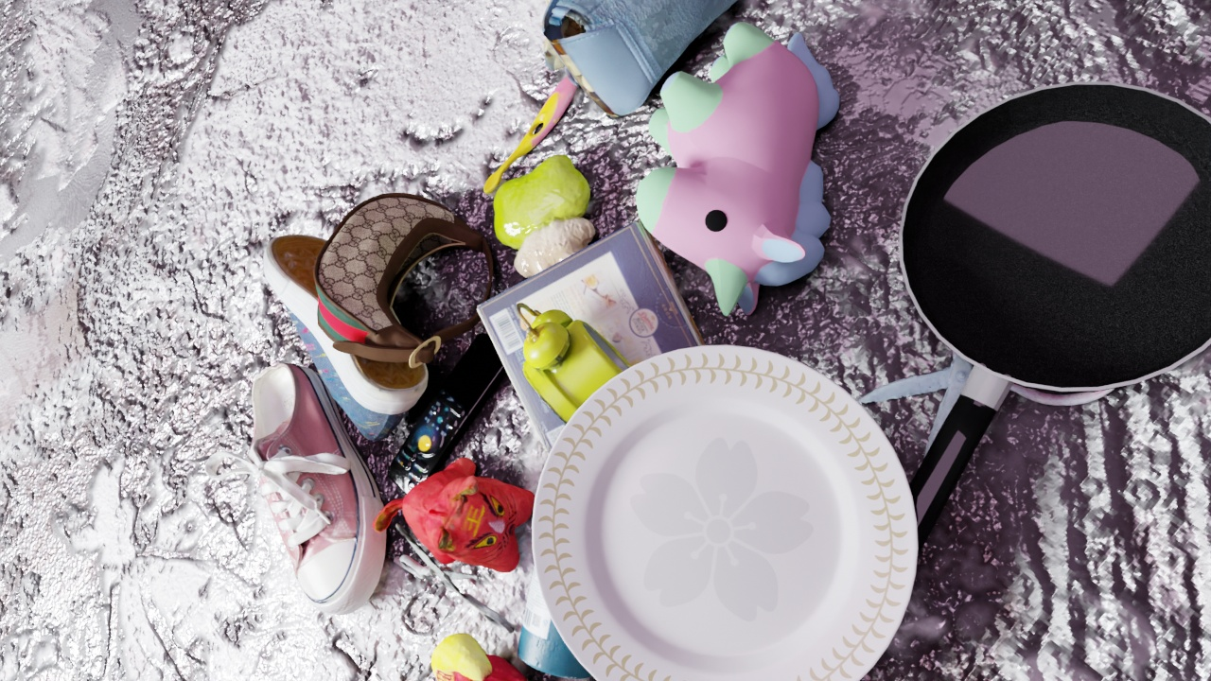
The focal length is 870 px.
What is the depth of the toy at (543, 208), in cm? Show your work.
Edges: (497, 239), (590, 187)
Actual size ≈ 9.0 cm
Apparent size = sqrt((590 - 497)^2 + (239 - 187)^2) = 107 px
Distance = focal length * actual size / apparent size = 870 * 9.0 / 107 = 73.2 cm
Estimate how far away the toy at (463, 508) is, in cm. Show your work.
Edges: (384, 505), (514, 569)
Actual size ≈ 11.4 cm
Apparent size = sqrt((514 - 384)^2 + (569 - 505)^2) = 145 px
Distance = focal length * actual size / apparent size = 870 * 11.4 / 145 = 68.4 cm
